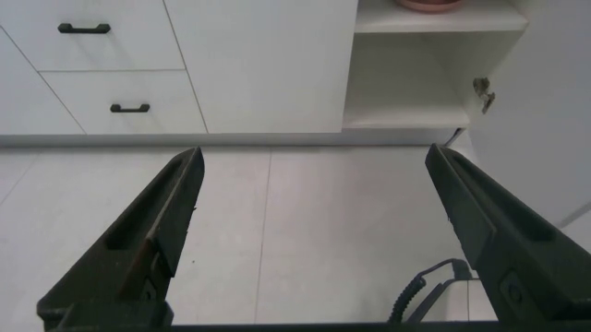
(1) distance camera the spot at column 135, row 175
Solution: 88.4 centimeters.
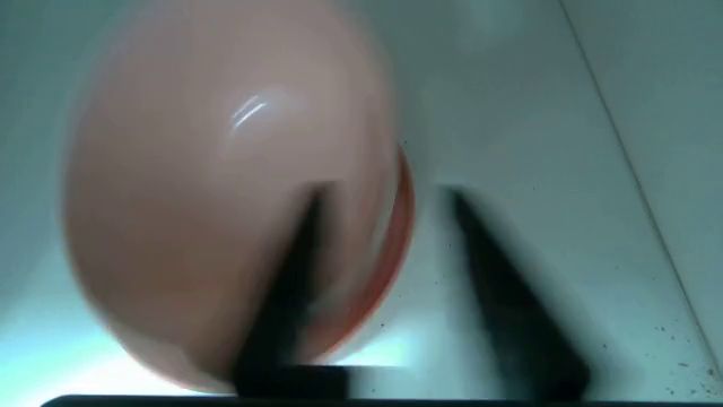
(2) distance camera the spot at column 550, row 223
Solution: 16.7 centimeters.
